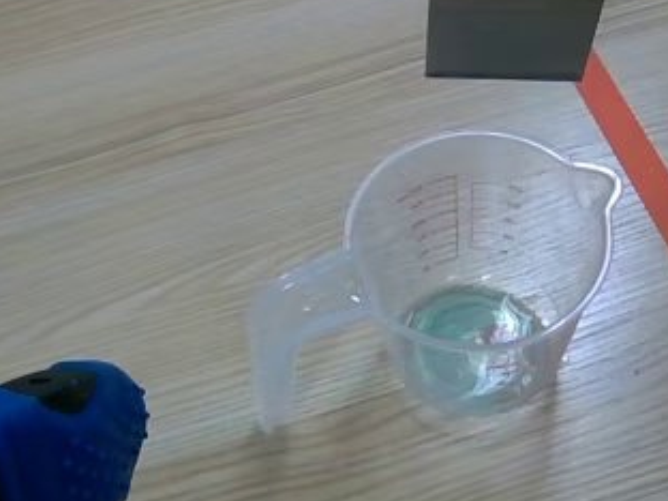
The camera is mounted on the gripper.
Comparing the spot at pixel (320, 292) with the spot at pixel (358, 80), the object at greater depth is the spot at pixel (358, 80).
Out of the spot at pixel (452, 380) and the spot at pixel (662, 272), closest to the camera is the spot at pixel (452, 380).
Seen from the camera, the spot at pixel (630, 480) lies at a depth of 12.7 inches.
